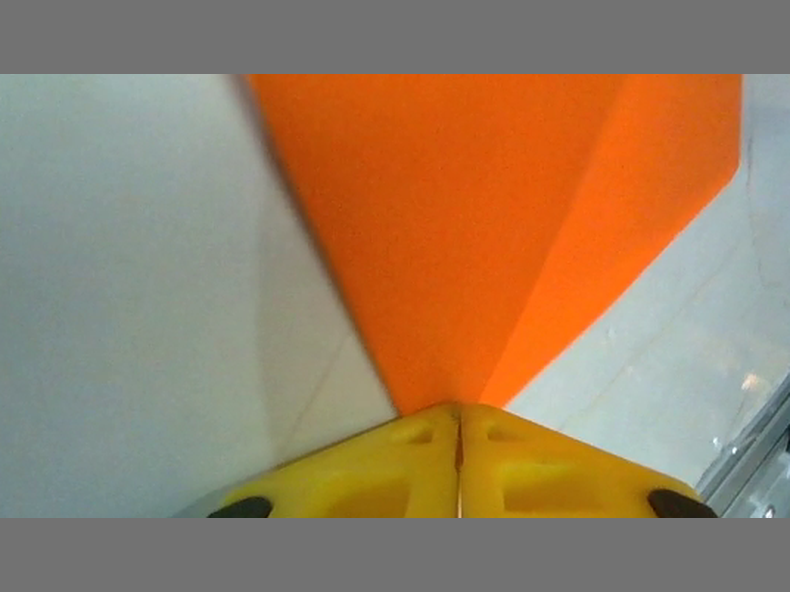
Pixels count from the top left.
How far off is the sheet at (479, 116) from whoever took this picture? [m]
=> 0.078
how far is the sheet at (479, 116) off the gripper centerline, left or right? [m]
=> right 0.002
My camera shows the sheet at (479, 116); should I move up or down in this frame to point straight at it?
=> up
